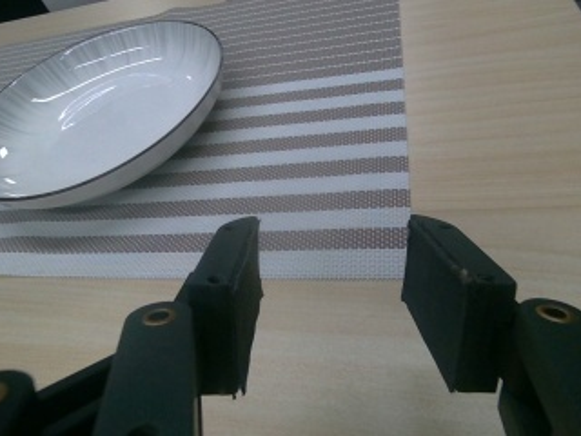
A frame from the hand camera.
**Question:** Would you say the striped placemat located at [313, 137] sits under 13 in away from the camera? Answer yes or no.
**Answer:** yes

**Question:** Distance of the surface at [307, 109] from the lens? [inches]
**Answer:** 9.8

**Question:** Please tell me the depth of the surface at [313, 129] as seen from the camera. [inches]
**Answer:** 9.3

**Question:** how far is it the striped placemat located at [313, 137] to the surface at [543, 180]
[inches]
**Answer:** 4.7

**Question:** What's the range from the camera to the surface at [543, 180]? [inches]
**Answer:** 7.0

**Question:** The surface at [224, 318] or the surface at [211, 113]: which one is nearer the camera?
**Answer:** surface at [224, 318]

